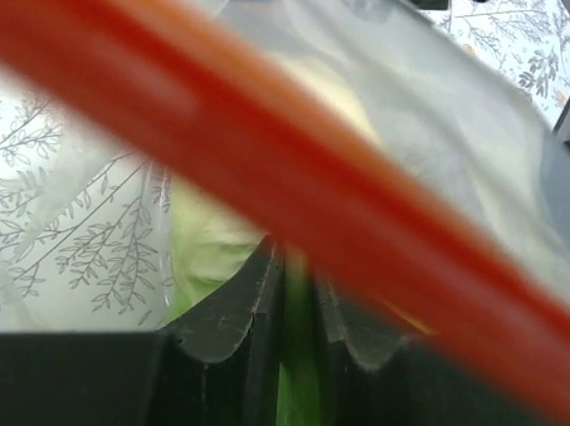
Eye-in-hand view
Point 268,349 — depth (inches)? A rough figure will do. ~4 inches
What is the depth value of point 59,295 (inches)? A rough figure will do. ~8 inches
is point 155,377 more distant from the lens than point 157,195 no
